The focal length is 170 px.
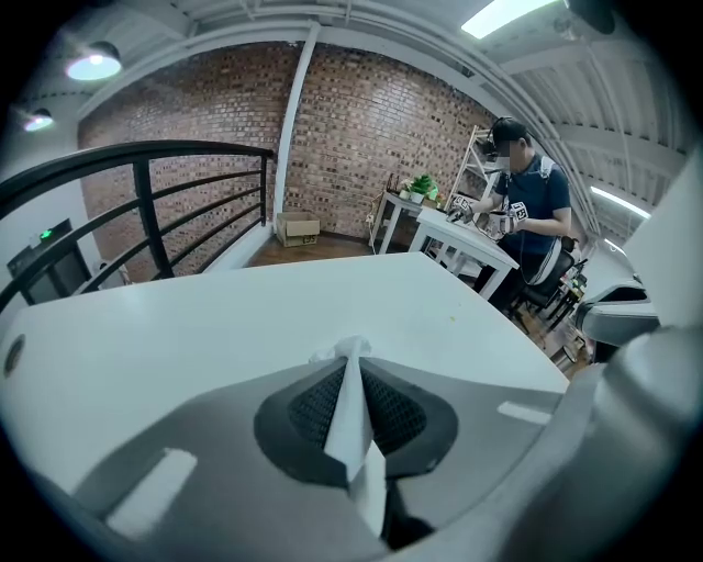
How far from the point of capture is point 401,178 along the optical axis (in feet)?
5.841

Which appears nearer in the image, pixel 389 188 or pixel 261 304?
pixel 261 304

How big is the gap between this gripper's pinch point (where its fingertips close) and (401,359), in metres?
0.045

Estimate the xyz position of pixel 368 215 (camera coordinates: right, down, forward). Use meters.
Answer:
(0.250, -0.791, 2.042)

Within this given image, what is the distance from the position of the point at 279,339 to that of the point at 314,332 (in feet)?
0.097

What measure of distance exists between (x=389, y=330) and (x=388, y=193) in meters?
1.890

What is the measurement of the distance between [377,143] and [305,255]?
58.68 inches

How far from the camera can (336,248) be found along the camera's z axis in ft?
6.459

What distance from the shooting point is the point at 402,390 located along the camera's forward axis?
7.0 cm

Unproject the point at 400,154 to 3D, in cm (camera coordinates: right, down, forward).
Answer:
(59.4, -142.7, 161.1)

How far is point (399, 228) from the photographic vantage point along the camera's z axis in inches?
84.53

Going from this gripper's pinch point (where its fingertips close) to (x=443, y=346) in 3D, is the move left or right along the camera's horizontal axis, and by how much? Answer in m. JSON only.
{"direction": "right", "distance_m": 0.088}

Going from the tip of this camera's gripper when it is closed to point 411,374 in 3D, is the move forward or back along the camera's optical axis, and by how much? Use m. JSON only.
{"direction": "back", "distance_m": 0.033}

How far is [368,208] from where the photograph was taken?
198.8 cm

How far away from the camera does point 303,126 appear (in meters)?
1.376

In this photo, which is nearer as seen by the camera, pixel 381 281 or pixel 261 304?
pixel 261 304

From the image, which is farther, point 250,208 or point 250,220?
point 250,220

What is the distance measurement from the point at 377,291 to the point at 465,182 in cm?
253.2

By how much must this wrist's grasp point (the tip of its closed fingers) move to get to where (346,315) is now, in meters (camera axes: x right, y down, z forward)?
(-0.010, -0.016, 0.049)

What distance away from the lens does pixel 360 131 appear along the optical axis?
4.771 feet

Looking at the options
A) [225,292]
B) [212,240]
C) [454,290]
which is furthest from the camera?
[212,240]

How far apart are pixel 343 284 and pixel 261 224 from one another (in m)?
1.988

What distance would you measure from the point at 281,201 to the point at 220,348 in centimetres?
198.0

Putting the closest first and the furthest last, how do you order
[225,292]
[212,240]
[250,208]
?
[225,292] → [250,208] → [212,240]

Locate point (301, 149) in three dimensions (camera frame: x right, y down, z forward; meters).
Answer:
(-0.524, -1.409, 1.525)

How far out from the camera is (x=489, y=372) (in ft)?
0.416

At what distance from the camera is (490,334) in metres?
0.176
